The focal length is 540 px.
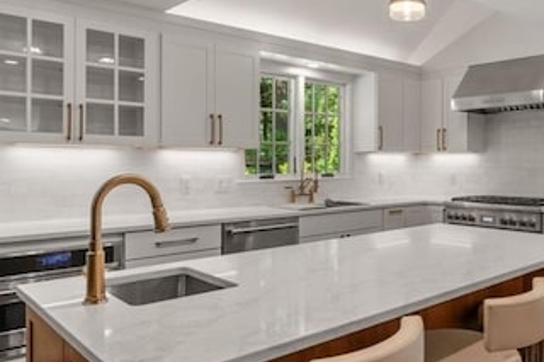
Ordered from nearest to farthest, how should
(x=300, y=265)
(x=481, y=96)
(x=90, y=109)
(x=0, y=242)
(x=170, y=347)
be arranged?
(x=170, y=347) → (x=300, y=265) → (x=0, y=242) → (x=90, y=109) → (x=481, y=96)

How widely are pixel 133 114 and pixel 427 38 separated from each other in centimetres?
313

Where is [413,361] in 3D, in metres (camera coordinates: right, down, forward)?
(0.34, 0.42, 1.24)

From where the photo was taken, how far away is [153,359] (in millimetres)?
1231

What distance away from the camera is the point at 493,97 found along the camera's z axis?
452 cm

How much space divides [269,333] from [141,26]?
9.86 ft

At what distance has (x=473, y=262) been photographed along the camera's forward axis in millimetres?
2013

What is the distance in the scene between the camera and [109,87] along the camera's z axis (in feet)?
12.4

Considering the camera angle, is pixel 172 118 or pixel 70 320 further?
pixel 172 118

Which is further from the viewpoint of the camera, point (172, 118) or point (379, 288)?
point (172, 118)

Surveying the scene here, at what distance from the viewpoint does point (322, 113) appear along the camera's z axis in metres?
5.33

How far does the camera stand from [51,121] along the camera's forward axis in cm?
360

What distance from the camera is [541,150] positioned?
4.76m

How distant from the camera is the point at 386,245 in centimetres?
251

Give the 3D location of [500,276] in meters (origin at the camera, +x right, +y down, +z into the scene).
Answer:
(0.82, 0.34, 1.82)

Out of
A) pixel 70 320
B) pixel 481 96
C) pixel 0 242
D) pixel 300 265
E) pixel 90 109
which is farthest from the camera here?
pixel 481 96

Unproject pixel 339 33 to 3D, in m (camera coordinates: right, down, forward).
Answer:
(0.65, -1.40, 5.01)

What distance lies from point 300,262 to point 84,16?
236 centimetres

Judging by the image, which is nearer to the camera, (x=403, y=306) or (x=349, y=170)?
(x=403, y=306)

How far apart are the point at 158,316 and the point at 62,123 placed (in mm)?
2408

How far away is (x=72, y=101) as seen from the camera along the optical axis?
3.62 m

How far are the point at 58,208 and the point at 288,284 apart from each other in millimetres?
2484

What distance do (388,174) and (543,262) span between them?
3.72 metres
